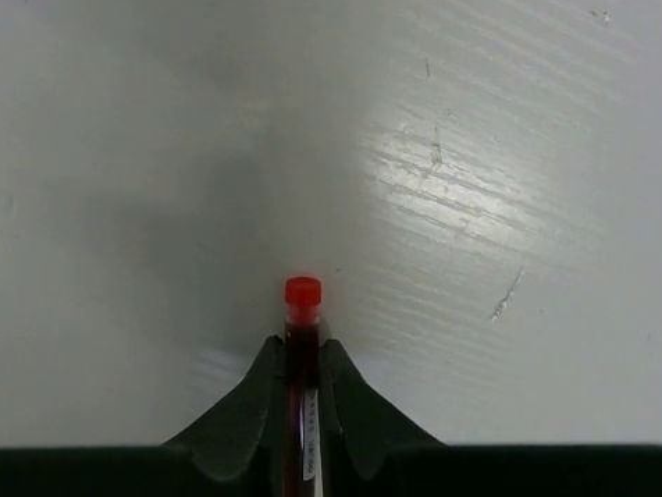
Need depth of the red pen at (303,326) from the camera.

14.0 centimetres or so.

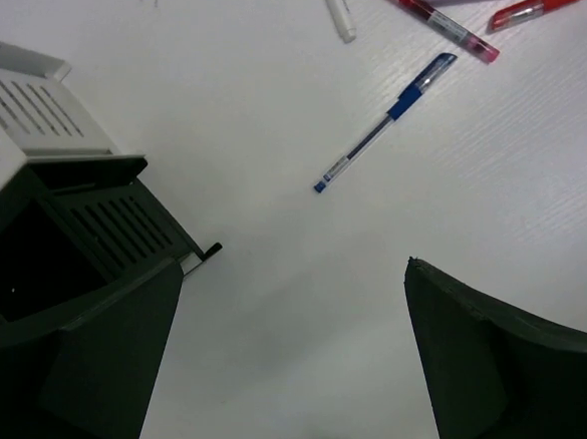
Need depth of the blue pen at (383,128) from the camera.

31.7 centimetres or so.

